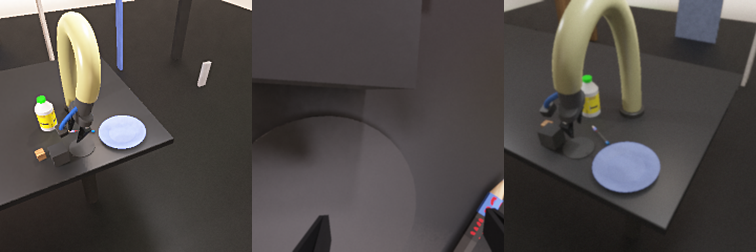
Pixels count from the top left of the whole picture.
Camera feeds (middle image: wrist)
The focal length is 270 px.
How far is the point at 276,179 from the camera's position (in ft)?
0.394

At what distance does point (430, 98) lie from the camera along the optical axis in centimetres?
14.4

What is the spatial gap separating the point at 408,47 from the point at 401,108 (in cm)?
6.2

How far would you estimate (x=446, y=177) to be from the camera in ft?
0.504

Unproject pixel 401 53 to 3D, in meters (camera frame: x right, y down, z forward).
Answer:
(0.007, -0.021, 0.079)

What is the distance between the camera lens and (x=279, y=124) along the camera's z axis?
12.2cm

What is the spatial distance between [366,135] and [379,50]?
0.060m

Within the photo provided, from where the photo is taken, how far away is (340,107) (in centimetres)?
12.9

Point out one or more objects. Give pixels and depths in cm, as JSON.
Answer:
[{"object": "coaster", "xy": [314, 185], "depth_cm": 12.6}]

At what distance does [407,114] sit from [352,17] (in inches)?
2.94

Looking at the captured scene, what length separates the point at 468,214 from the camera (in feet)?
0.531

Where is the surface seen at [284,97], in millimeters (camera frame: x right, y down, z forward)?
(-42, -13, 121)

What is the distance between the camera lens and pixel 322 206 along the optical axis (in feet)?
0.421

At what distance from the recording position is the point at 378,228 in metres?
0.139

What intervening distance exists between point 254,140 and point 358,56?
0.071 m
